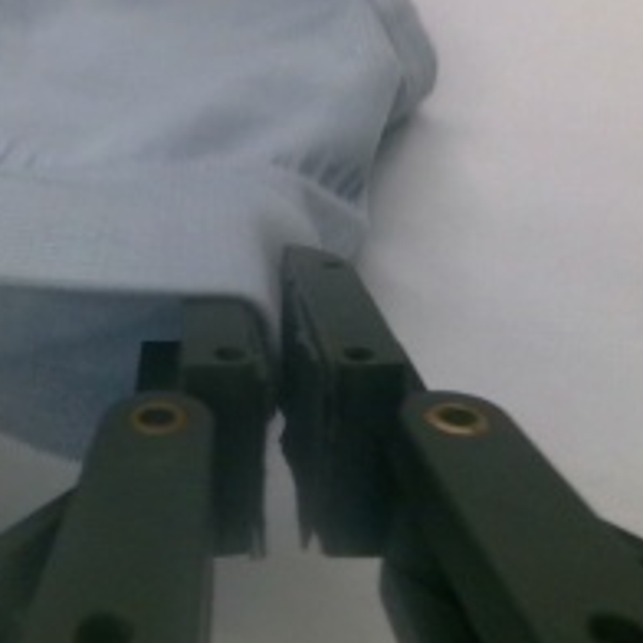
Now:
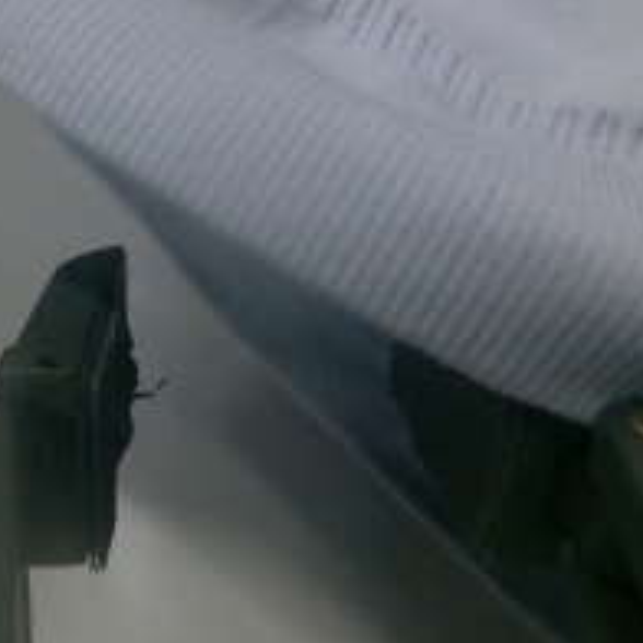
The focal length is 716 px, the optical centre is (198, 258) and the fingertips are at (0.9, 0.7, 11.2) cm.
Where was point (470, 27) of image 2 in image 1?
[23, 119]
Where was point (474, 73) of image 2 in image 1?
[23, 153]
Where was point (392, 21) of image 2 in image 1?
out of view
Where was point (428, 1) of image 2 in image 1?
out of view
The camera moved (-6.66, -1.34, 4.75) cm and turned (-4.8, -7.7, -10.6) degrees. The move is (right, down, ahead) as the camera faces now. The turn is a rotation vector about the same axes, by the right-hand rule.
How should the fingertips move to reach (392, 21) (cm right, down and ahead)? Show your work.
Match in image 1: out of view, so can't triangulate
Depth by eye ~ 16.4 cm
Right of the camera = (x - centre x) * depth / focal length = (392 - 198) * 16.4 / 716 = 4.4 cm
Down from the camera = (y - centre y) * depth / focal length = (21 - 258) * 16.4 / 716 = -5.4 cm
From the fingertips = (right, down, depth) - fingertips = (4.4, -5.4, 16.4) - (0.9, 0.7, 11.2) = (3.5, -6.1, 5.2) cm
Is that point where the fingertips would close? no
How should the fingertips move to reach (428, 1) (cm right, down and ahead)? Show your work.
Match in image 1: out of view, so can't triangulate
Depth by eye ~ 16.7 cm
Right of the camera = (x - centre x) * depth / focal length = (428 - 198) * 16.7 / 716 = 5.4 cm
Down from the camera = (y - centre y) * depth / focal length = (1 - 258) * 16.7 / 716 = -6.0 cm
From the fingertips = (right, down, depth) - fingertips = (5.4, -6.0, 16.7) - (0.9, 0.7, 11.2) = (4.5, -6.7, 5.5) cm
Is that point where the fingertips would close? no
